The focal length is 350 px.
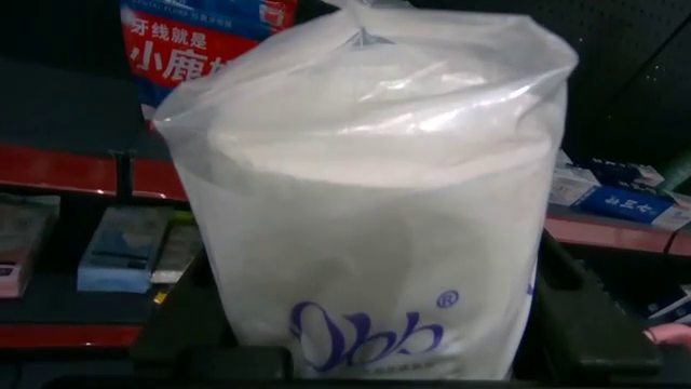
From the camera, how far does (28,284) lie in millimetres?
639

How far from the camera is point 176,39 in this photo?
33.0cm

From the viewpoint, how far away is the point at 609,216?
58.3 cm

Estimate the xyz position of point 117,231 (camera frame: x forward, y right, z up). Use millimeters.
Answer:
(708, -444, -74)

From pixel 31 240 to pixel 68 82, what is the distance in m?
0.397

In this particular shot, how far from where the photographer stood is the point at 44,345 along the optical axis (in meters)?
0.621

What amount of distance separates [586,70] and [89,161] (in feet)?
2.913

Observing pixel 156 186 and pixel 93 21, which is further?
pixel 93 21

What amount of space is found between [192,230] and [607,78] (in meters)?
0.951

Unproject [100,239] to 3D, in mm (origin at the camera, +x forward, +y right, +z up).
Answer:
(686, -462, -87)

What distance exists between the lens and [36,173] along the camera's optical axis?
1.188ft

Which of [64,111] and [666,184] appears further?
[666,184]

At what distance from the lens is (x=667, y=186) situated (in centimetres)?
62.4

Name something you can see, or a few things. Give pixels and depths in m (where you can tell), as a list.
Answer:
- red-and-blue pouch [205, 44]: 0.336 m
- white roll pack [378, 195]

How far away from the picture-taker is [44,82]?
0.420 meters

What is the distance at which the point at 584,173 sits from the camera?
1.821 feet

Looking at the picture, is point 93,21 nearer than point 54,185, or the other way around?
point 54,185

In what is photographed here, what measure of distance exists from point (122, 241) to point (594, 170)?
2.810ft
